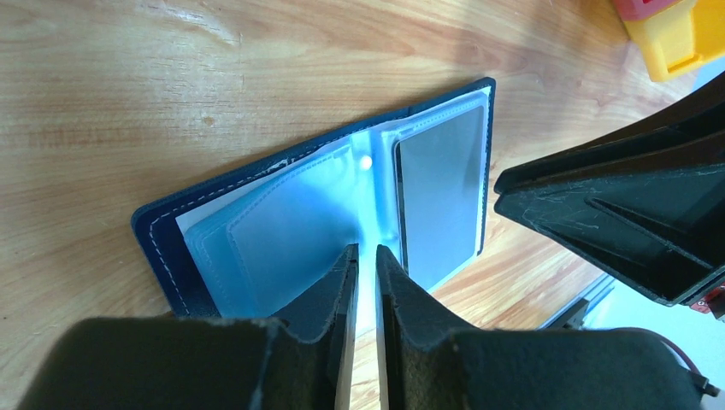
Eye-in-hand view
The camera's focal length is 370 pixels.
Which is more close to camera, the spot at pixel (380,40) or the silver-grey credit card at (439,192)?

The spot at pixel (380,40).

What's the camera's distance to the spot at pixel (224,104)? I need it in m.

0.102 metres.

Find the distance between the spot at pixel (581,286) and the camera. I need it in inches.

19.6 inches.

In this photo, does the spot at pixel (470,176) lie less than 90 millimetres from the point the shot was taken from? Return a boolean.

False

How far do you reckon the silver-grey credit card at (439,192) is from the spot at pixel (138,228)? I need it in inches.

4.7 inches.

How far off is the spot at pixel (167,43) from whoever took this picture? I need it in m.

0.088 metres.

